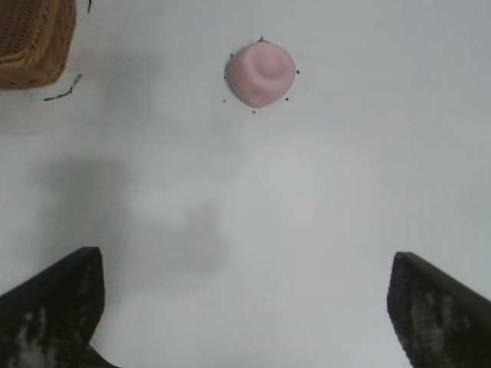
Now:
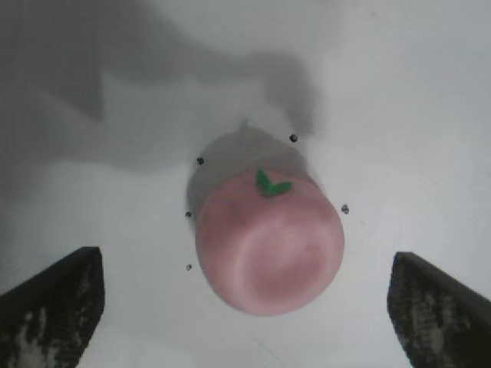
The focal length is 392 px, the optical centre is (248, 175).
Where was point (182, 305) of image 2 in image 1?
[223, 75]
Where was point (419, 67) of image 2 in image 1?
out of view
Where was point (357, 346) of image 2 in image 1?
[311, 92]
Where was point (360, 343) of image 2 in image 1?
[312, 90]
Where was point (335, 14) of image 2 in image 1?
out of view
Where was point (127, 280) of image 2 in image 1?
[197, 63]
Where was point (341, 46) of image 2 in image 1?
out of view
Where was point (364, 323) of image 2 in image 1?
[313, 79]
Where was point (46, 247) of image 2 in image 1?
[159, 48]
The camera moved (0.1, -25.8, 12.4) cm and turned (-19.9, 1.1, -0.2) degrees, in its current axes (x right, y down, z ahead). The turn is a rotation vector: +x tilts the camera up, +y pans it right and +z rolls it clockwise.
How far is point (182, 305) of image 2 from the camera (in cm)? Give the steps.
Same point in image 1: (223, 75)
Lens distortion: small
Corrected for the turn = (223, 75) rotated by (19.9, -1.1, 0.2) degrees = (211, -92)
Parallax in y = -92 - 305 = -397 px
Pixels from centre = -92 - 175 = -267 px
Depth = (focal length * move down - pixels from centre * move ahead) / parallax = (392 * (-25.8) - (-267) * 12.4) / (-397) = (-10113.6 - (-3310.8)) / (-397) = -6802.8 / (-397) = 17.1 cm
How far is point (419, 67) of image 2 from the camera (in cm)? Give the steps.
Same point in image 1: out of view, so can't triangulate
Estimated depth ~ 14.8 cm
